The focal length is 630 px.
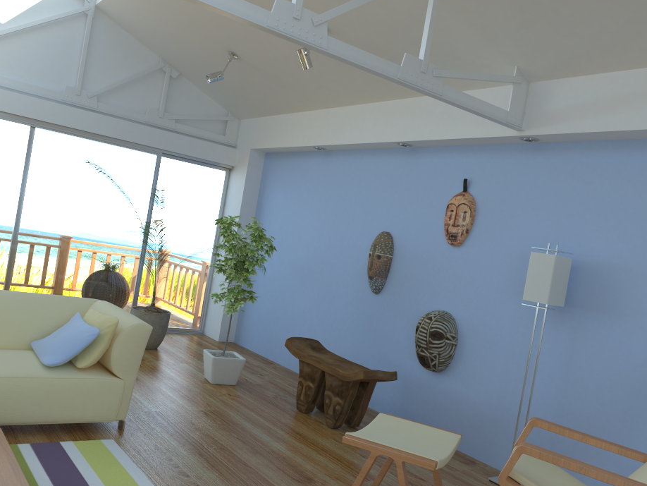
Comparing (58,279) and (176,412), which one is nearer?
(176,412)

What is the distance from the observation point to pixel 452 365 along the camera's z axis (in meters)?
4.57

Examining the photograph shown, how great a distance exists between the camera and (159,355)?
5792 mm

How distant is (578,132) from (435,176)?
4.40 ft

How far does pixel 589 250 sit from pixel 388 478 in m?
1.83

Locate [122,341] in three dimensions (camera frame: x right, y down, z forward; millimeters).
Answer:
(-1160, 569, 3579)

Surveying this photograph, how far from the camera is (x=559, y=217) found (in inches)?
159

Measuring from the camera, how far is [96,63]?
250 inches

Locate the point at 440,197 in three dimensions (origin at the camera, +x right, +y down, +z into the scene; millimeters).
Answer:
(910, -357, 4899)

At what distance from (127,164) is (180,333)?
1.97 metres

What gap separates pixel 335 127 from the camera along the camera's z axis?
5.80 m

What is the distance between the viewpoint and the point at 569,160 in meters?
4.05

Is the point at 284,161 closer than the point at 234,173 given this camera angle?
Yes

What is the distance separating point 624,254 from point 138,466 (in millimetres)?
2955

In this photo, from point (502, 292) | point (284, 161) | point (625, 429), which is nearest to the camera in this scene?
point (625, 429)

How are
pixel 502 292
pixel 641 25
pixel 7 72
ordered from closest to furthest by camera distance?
pixel 641 25
pixel 502 292
pixel 7 72

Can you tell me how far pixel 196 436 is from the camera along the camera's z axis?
3.78m

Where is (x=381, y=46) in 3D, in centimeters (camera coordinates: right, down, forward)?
(42, -142, 455)

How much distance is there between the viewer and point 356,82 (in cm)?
521

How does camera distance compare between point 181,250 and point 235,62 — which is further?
point 181,250

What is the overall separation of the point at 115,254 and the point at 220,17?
277cm

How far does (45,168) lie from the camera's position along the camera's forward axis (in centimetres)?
613

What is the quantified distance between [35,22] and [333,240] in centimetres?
350
